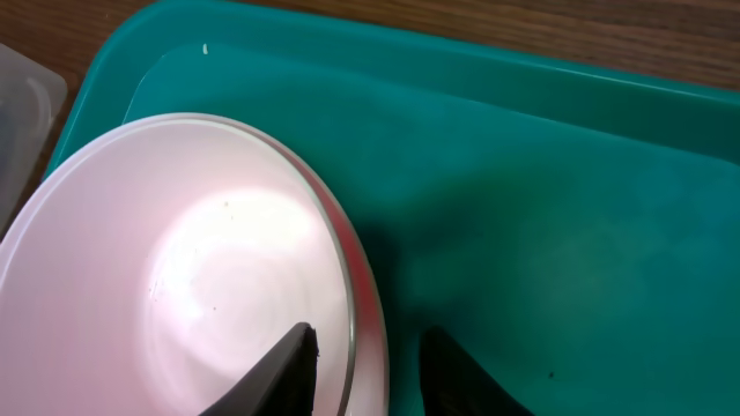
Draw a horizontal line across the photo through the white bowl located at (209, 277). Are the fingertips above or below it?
The fingertips appear below the white bowl located at (209, 277) in the photo.
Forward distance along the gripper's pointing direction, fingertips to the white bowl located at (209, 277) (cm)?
It's 5.2 centimeters.
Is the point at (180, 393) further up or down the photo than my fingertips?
In the photo, the point at (180, 393) appears further down.
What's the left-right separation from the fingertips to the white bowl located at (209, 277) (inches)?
Looks like 2.5 inches left.
